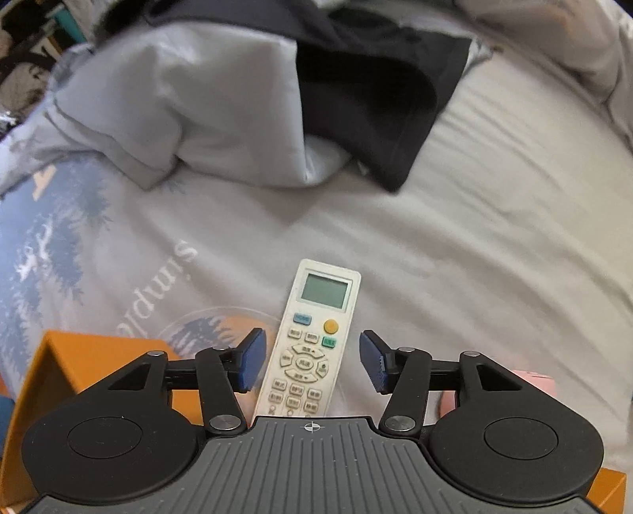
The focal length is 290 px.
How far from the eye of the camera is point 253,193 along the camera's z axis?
246 millimetres

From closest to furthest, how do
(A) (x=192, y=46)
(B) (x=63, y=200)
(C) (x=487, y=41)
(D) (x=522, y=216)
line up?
1. (A) (x=192, y=46)
2. (D) (x=522, y=216)
3. (B) (x=63, y=200)
4. (C) (x=487, y=41)

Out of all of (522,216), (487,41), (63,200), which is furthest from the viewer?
(487,41)

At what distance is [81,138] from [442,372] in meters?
0.427

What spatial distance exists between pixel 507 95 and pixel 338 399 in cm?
39.8

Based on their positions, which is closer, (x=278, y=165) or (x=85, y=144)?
(x=278, y=165)

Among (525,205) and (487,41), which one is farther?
(487,41)

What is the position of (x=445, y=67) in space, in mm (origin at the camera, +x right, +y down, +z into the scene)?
(150, -225, 258)

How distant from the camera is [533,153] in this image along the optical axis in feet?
0.813

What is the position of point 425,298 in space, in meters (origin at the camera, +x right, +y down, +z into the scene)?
(0.084, 0.025, 0.210)

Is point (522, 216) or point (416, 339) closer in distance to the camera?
point (416, 339)

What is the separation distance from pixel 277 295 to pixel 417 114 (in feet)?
0.669

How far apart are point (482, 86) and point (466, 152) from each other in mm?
136

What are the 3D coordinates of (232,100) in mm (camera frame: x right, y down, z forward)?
(-64, -132, 207)

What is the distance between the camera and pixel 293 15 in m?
0.214

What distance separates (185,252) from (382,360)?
0.188m

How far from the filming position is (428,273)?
0.709ft

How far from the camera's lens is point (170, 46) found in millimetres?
183

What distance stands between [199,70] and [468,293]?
0.278 metres

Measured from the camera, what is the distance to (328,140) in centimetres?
22.4

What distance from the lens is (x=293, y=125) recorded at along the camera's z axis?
0.680 ft

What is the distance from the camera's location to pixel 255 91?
0.653ft

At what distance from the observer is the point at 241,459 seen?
1.82 inches
